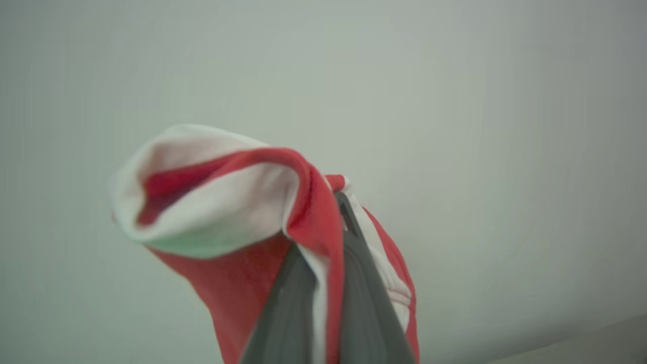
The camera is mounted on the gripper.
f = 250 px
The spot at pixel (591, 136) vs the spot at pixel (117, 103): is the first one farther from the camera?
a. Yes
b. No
a. Yes
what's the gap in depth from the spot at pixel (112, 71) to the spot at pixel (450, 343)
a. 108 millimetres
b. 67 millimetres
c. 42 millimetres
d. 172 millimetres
d. 172 millimetres
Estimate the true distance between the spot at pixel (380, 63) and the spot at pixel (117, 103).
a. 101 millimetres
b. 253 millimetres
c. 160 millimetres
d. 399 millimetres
d. 399 millimetres
